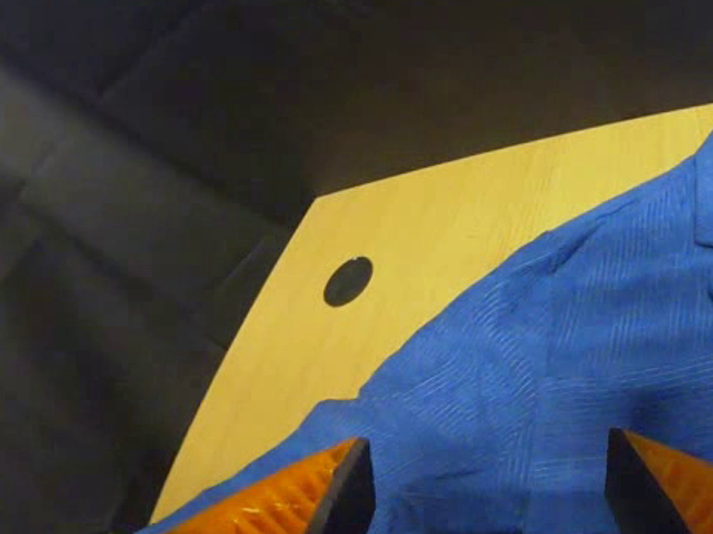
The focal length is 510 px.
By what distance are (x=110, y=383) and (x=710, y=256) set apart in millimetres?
840

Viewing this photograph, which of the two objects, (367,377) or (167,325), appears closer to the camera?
(367,377)

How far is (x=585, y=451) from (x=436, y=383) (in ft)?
0.334

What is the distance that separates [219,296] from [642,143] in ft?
2.173

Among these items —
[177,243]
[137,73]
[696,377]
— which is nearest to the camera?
[696,377]

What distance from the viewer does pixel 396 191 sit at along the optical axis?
1.570 feet

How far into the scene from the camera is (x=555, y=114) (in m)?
0.353

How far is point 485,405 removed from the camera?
0.813 ft

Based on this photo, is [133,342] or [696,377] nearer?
[696,377]

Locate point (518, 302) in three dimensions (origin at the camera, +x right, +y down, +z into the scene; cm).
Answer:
(9.5, 2.4, 27.9)

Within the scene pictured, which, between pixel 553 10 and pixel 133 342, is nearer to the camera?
pixel 553 10

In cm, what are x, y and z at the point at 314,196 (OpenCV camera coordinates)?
(-5.2, -9.6, 59.2)

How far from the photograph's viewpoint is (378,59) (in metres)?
0.360

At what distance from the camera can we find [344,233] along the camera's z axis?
0.491m

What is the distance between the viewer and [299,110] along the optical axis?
44.9 cm

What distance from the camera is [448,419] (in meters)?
0.255

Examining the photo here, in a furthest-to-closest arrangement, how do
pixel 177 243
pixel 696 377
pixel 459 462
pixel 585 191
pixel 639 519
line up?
pixel 177 243
pixel 585 191
pixel 459 462
pixel 696 377
pixel 639 519

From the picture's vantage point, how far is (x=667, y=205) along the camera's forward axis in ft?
0.816

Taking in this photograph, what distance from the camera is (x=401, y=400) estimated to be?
0.284m

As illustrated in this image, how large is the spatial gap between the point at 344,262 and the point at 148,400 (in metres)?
0.555

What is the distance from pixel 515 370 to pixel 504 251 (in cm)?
11.3

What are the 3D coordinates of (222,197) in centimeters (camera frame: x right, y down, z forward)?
(-19.0, -10.5, 66.4)

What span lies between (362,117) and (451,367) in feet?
0.903
